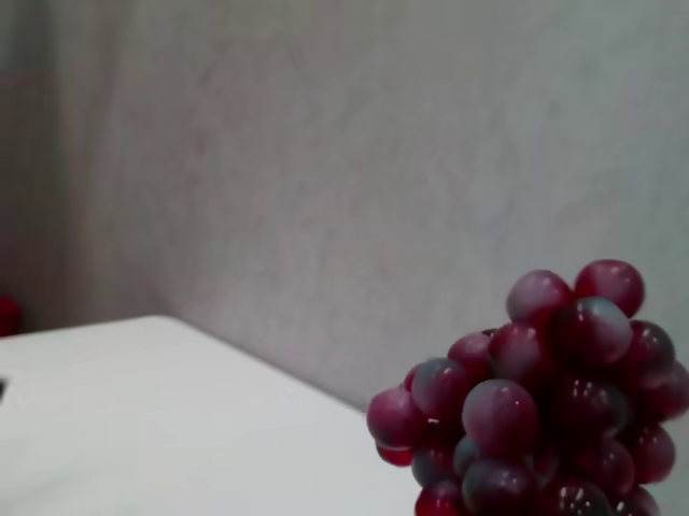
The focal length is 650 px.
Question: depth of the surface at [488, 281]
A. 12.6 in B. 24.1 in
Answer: B.

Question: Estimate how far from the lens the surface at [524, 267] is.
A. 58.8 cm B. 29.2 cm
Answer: A.

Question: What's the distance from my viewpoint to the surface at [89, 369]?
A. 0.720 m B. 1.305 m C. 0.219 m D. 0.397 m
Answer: A.

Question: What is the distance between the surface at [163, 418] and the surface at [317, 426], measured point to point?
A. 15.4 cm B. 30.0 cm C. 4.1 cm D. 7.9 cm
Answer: A.

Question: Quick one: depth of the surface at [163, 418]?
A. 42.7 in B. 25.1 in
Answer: B.

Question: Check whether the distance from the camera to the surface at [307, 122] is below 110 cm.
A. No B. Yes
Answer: B.

